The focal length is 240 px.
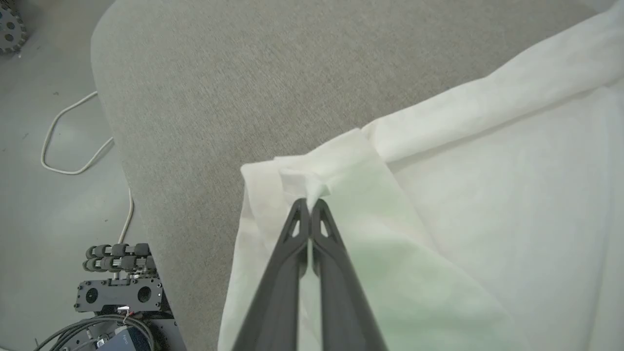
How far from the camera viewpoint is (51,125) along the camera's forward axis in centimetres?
88.4

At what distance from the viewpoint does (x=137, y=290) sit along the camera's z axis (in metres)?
0.411

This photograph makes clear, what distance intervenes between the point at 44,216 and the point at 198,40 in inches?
37.99

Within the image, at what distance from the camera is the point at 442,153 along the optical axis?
16.1cm

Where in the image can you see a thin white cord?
(43, 151)

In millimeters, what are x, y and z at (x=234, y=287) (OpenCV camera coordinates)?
(-46, 70, 147)

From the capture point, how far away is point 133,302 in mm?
407

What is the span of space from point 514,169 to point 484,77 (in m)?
0.075

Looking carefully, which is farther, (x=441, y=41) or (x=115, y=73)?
(x=115, y=73)

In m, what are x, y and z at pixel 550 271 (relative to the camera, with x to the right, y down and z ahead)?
(0.137, 0.055, 0.129)

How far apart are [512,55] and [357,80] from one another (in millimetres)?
129

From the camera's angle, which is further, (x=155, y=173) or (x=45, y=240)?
(x=45, y=240)

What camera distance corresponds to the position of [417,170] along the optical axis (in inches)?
6.28

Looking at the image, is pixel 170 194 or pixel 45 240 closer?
pixel 170 194

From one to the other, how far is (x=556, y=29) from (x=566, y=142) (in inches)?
4.83

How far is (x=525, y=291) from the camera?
0.421ft

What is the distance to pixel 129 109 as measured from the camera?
0.811 ft

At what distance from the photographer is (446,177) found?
0.511 feet
